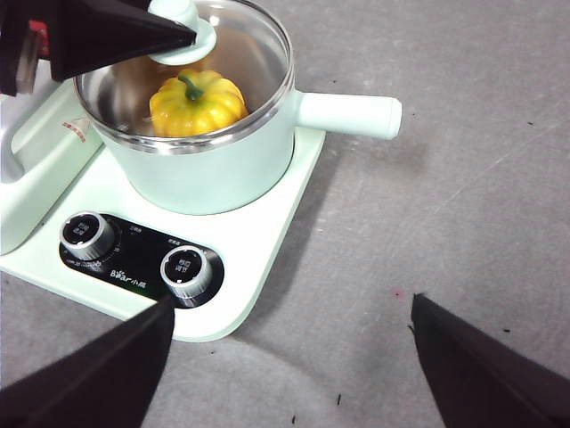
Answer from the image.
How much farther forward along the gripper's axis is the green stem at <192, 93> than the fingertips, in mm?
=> roughly 233 mm
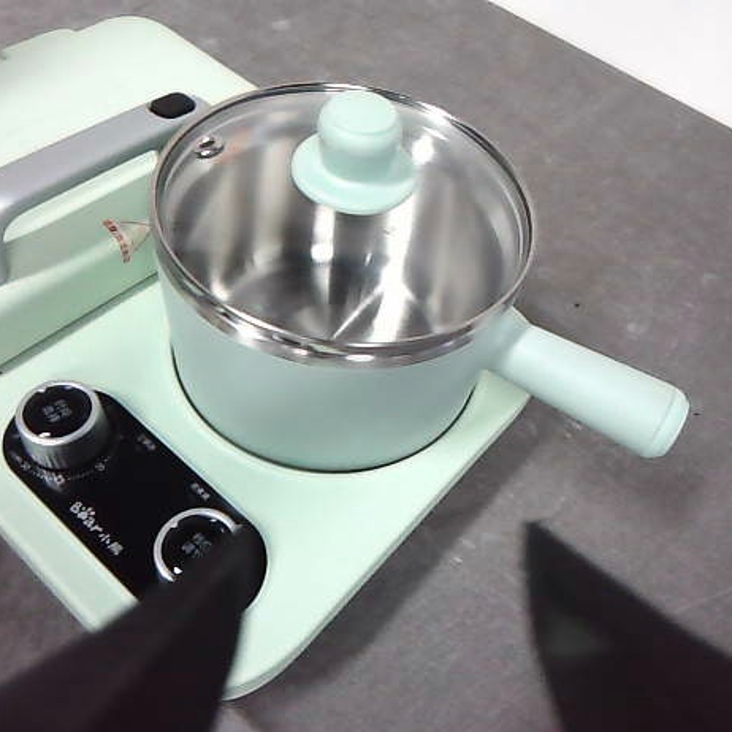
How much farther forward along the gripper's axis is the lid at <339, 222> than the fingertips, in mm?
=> roughly 177 mm
